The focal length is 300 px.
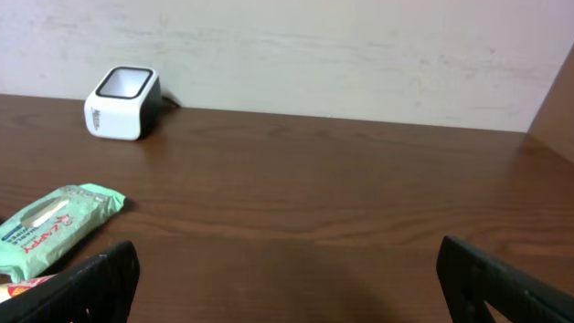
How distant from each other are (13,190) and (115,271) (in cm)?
37.9

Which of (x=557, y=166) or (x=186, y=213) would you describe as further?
(x=557, y=166)

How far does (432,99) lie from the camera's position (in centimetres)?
58.7

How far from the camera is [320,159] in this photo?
46.3 centimetres

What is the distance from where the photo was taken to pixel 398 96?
0.583 m

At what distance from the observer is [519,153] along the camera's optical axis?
0.539m

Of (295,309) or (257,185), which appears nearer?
(295,309)

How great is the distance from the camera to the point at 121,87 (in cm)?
46.0

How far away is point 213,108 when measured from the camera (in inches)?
23.29

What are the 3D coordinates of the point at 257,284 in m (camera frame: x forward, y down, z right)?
(0.264, 0.109, -0.027)

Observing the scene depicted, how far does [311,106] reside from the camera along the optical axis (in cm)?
59.0

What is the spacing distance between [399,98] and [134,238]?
51.5 centimetres

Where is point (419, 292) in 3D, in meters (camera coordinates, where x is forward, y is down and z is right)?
(0.271, 0.119, 0.120)

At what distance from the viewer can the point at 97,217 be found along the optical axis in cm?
29.2

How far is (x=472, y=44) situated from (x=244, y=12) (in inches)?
16.17

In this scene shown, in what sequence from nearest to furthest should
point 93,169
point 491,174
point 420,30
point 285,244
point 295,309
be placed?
point 295,309 < point 285,244 < point 93,169 < point 491,174 < point 420,30

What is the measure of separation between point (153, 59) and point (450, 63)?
55.1 cm

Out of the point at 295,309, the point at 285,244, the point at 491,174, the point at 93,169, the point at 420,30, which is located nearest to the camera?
the point at 295,309

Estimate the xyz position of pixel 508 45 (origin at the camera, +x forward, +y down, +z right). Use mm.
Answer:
(537, -211, 402)

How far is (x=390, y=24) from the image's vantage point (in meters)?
0.515

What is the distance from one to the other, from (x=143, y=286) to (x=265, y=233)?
0.124m

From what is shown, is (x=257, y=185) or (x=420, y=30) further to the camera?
(x=420, y=30)

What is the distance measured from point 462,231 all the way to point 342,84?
1.097 ft
